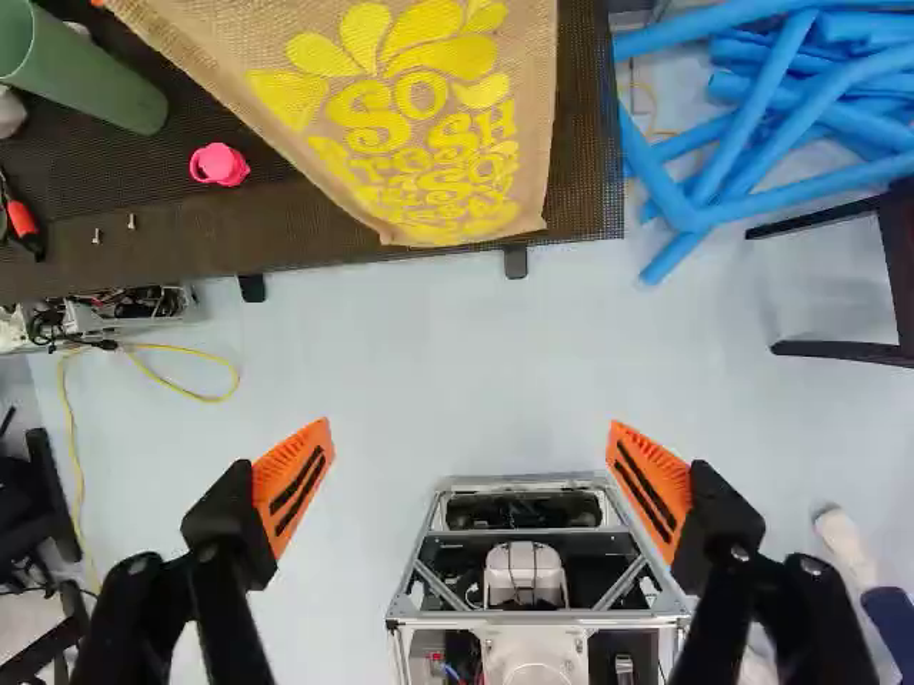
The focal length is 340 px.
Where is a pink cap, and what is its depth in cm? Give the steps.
Pixel: (219, 164)
Endpoints: (219, 143), (219, 186)
Size in the image = 186 - 143 = 43 px
True size ~ 5.3 cm
Distance from the camera = focal length * true size / size in the image = 340 * 5.3 / 43 = 41.9 cm
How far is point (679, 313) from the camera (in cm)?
104.4
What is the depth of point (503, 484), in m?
1.136
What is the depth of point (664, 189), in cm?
86.5
